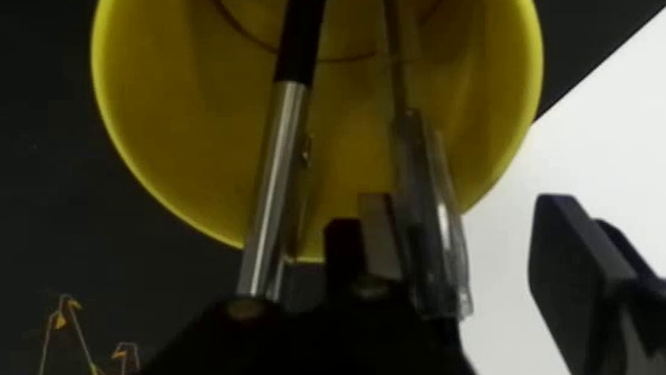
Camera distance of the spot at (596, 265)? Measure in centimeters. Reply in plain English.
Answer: From where the picture was taken, the spot at (596, 265) is about 14.1 cm away.
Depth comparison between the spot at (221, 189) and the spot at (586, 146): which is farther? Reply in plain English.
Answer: In terms of distance to the camera, between the spot at (221, 189) and the spot at (586, 146) the larger belongs to the spot at (586, 146).
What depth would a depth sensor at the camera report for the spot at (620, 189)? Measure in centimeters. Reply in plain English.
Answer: The spot at (620, 189) lies at roughly 29.8 cm from the camera.
